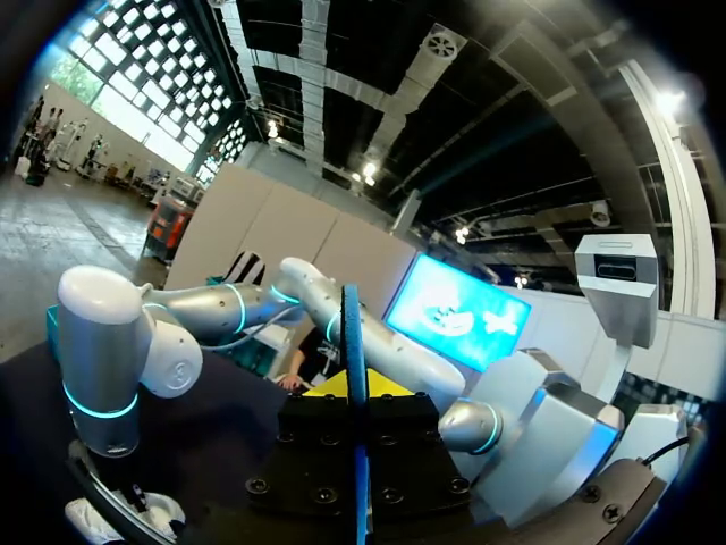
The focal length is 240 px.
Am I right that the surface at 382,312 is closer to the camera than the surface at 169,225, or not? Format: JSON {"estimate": true}
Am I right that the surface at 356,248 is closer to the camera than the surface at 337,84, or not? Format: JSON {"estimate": true}
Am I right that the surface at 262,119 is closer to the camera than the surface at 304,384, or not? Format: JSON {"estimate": false}
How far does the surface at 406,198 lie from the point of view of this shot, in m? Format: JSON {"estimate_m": 7.46}
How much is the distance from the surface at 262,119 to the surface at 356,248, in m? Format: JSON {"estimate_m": 7.45}
